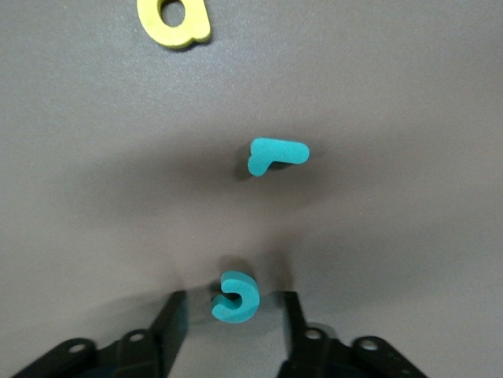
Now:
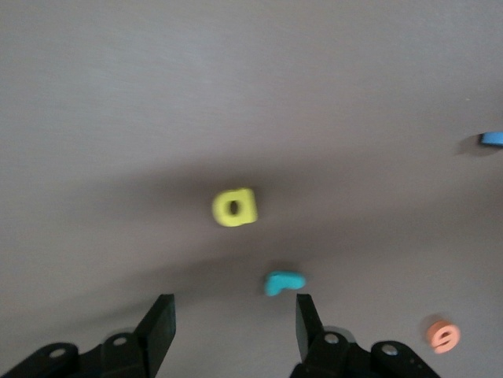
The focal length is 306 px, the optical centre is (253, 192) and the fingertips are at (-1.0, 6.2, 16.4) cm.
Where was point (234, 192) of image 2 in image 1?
out of view
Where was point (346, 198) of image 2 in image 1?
out of view
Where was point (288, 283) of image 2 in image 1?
[282, 152]
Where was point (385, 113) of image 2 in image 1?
out of view
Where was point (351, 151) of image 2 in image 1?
out of view
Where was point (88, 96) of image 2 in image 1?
out of view
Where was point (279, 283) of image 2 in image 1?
[267, 153]
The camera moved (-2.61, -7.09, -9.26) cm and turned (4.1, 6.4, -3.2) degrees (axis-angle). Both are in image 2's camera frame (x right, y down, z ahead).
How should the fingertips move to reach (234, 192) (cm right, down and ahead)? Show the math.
In image 1: out of view, so can't triangulate
Estimated depth ≈ 20.4 cm
Right of the camera = (x - centre x) * depth / focal length = (234 - 253) * 20.4 / 306 = -1.3 cm
Down from the camera = (y - centre y) * depth / focal length = (192 - 192) * 20.4 / 306 = 0.0 cm
Offset = (right, down, depth) - fingertips = (-1.3, 0.0, 20.4) - (-1.0, 6.2, 16.4) = (-0.3, -6.2, 4.0) cm
Is that point where the fingertips would close? no
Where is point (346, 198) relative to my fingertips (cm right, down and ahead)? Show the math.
In image 1: out of view, so can't triangulate
Estimated depth ≈ 22.6 cm
Right of the camera = (x - centre x) * depth / focal length = (346 - 253) * 22.6 / 306 = 6.9 cm
Down from the camera = (y - centre y) * depth / focal length = (198 - 192) * 22.6 / 306 = 0.4 cm
Offset = (right, down, depth) - fingertips = (6.9, 0.4, 22.6) - (-1.0, 6.2, 16.4) = (7.9, -5.8, 6.2) cm
Is that point where the fingertips would close? no
